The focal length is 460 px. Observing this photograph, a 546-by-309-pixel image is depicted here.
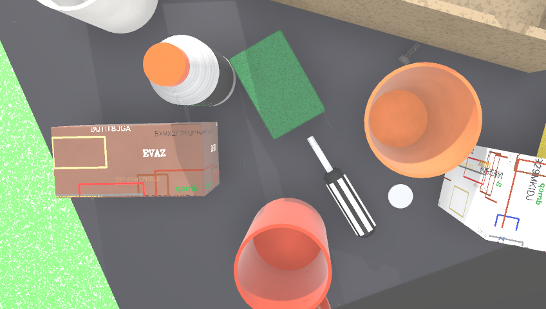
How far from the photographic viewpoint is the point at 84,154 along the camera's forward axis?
1.336 ft

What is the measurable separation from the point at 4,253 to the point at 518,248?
1319 millimetres

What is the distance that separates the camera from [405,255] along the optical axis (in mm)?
466

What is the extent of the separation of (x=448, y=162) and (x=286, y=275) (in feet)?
0.64

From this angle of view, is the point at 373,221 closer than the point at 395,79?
No

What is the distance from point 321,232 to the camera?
397 mm

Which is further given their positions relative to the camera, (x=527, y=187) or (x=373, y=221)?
(x=373, y=221)

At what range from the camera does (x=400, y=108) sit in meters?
0.45

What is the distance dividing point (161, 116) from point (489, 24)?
0.31 m

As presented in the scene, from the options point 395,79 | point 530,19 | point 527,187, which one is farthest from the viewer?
point 530,19

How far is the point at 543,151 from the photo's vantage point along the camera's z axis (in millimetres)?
436

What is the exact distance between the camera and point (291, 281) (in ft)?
1.45

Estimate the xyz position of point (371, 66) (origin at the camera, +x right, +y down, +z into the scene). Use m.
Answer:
(0.097, -0.087, 0.452)

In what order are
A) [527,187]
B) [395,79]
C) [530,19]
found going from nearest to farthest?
[527,187] → [395,79] → [530,19]

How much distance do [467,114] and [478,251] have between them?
0.17 m

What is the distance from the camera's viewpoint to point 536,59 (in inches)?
15.10

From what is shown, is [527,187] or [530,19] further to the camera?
[530,19]

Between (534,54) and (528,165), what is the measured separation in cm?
10.3

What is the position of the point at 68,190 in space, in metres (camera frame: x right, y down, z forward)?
(-0.184, 0.032, 0.411)

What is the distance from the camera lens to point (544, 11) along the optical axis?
43.1 cm

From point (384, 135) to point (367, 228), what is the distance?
0.09 meters

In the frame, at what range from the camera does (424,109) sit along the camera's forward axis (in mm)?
448

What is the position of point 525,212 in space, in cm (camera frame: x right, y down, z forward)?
(18.2, 4.2, 33.0)
